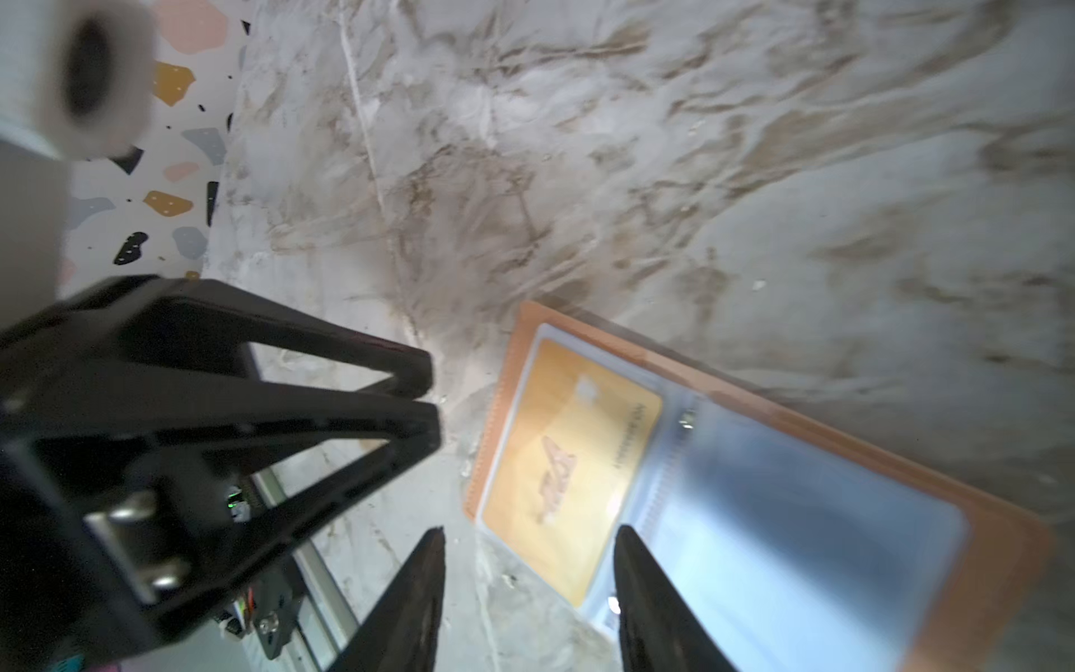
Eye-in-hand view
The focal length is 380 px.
(1) what length is the gold card
Give it in cm.
Solution: Around 8.5 cm
(2) Can you estimate how wide the gold card actually is (cm)?
Solution: Around 5.5 cm
